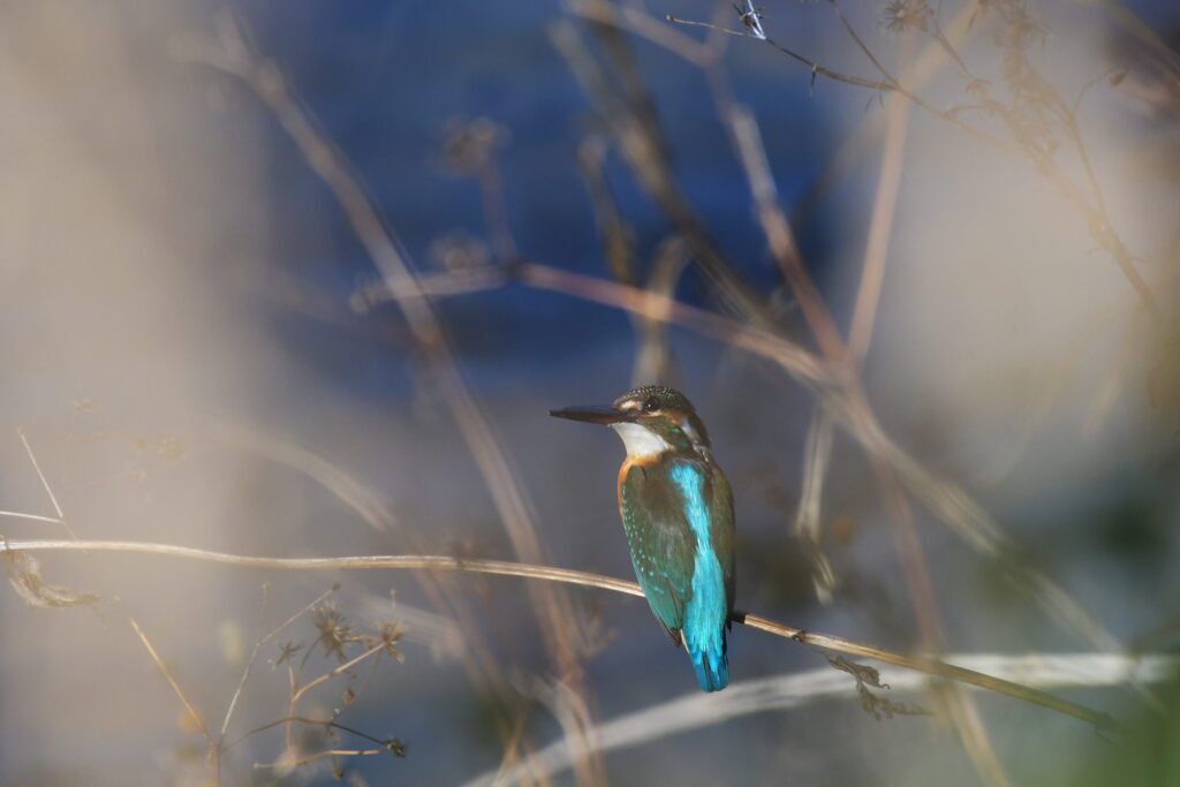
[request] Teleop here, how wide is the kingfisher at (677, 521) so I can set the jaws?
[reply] about 0.044 m
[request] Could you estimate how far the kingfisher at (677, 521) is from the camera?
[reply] about 0.620 m
